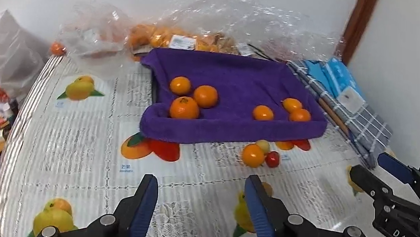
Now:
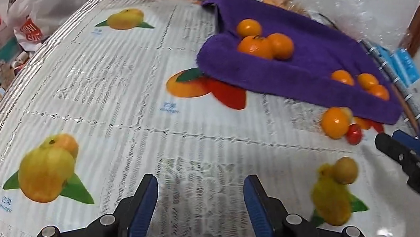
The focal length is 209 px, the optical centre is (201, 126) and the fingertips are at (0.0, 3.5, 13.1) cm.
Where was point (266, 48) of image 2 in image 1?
[191, 108]
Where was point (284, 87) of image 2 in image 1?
[209, 136]
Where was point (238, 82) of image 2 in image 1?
[172, 139]
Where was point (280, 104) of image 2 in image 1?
[207, 148]
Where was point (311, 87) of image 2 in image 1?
[232, 130]
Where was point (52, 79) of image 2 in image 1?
[35, 154]
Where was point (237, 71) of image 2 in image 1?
[170, 132]
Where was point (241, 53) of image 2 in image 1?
[170, 119]
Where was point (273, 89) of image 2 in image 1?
[200, 139]
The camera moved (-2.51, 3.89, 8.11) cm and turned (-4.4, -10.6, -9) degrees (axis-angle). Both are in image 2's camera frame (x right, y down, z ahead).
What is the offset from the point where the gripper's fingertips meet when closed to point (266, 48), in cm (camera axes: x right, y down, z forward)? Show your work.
Match in image 1: (191, 108)
Lens distortion: too large to triangulate
Depth by eye ≈ 21.1 cm
Right of the camera ≈ 7.1 cm
Down from the camera ≈ -8.5 cm
From the fingertips = (right, down, depth) - fingertips = (7.1, -8.5, 21.1) - (0.0, 3.5, 13.1) = (7.1, -12.0, 8.0) cm
Is that point where the fingertips would close? no
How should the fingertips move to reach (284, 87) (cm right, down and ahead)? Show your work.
Match in image 1: (209, 136)
Lens distortion: too large to triangulate
Depth by eye ≈ 21.1 cm
Right of the camera ≈ 9.0 cm
Down from the camera ≈ -4.2 cm
From the fingertips = (right, down, depth) - fingertips = (9.0, -4.2, 21.1) - (0.0, 3.5, 13.1) = (9.0, -7.7, 8.0) cm
Is that point where the fingertips would close? no
